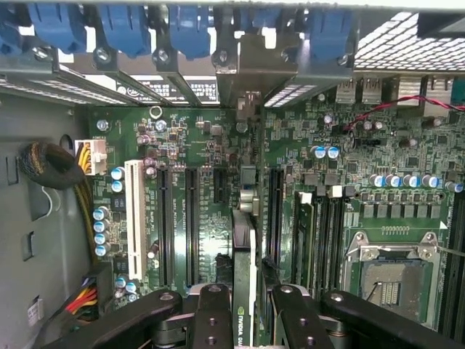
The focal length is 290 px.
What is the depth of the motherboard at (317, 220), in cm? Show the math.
Physical span ≈ 27.1 cm
Edges: (95, 228), (452, 216)
Apparent span = √((452 − 95)² + (228 − 216)²) = 357 px
Distance = focal length × physical span ÷ apparent span = 290 × 27.1 ÷ 357 = 22.0 cm
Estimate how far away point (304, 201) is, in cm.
19.6
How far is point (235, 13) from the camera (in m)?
0.09
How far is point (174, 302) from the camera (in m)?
0.10
